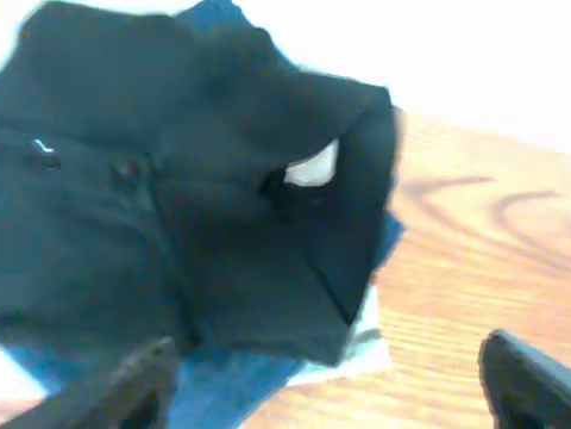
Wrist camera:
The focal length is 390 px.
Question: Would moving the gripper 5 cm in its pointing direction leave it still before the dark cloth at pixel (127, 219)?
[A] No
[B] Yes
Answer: [B]

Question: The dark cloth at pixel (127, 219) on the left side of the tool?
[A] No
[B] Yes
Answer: [B]

